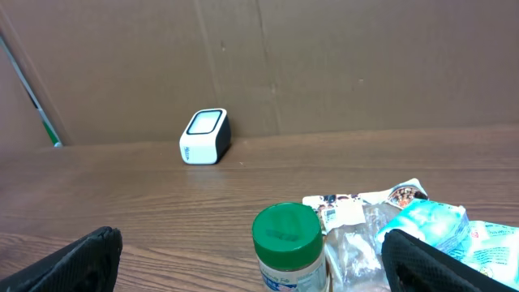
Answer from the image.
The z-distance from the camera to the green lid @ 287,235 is 234 mm.
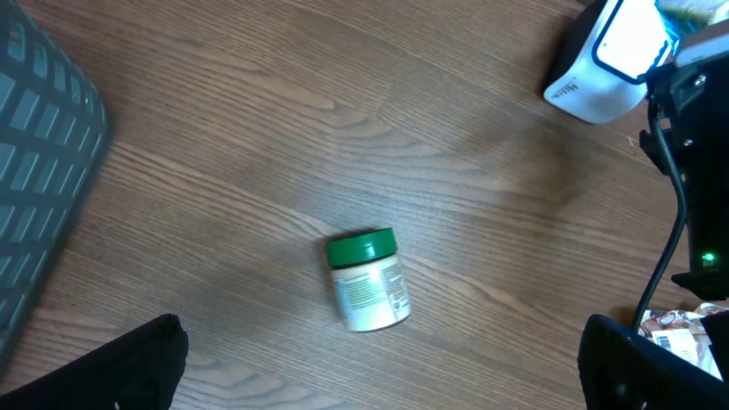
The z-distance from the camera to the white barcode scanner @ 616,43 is 382 mm.
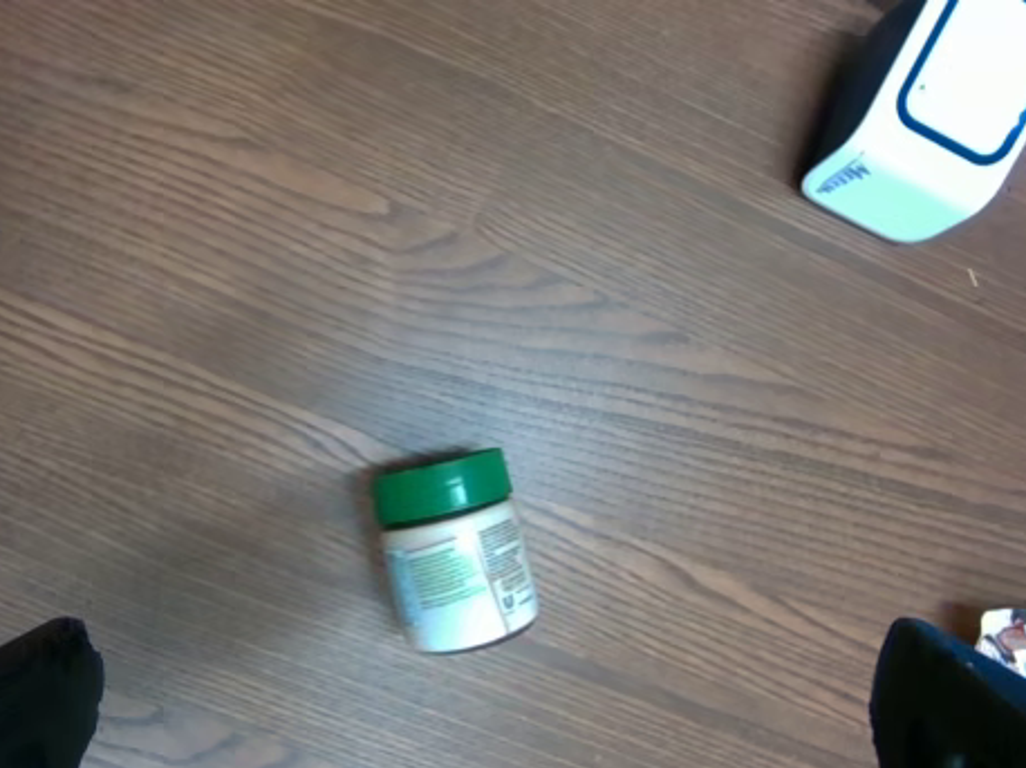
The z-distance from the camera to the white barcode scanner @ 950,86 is 382 mm.
